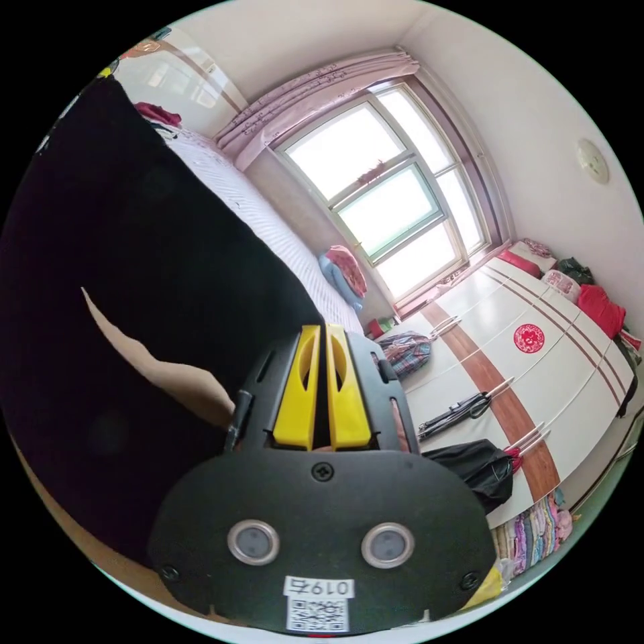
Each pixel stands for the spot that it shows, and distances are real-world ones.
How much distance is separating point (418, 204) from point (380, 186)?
0.641 meters

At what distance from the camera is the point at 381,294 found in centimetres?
259.8

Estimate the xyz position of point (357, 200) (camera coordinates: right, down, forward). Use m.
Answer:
(0.435, -1.633, 2.127)

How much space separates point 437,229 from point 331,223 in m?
1.656

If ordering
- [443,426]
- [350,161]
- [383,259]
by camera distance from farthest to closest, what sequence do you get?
[383,259]
[350,161]
[443,426]

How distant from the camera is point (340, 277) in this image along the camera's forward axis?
1.862 m

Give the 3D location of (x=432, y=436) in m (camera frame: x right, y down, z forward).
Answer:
(0.942, 0.965, 1.304)

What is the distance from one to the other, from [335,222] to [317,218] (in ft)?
0.746

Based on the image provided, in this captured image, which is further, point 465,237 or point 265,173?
point 465,237

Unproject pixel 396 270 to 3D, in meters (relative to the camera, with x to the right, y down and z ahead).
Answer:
(1.106, -0.844, 2.688)

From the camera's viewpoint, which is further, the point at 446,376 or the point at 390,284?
the point at 390,284

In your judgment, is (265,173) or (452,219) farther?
(452,219)

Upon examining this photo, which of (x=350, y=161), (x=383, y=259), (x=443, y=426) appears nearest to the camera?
(x=443, y=426)

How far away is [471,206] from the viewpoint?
80.85 inches

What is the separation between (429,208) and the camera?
7.193 feet

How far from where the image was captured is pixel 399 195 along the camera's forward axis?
2096 mm

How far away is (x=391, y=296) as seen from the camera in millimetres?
2882

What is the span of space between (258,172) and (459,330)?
9.431ft

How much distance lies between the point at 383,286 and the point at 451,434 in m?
2.098

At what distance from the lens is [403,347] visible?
1922 millimetres

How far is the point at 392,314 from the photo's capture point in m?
2.786

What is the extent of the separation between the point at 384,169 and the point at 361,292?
170.0cm

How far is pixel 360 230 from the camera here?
2364 mm
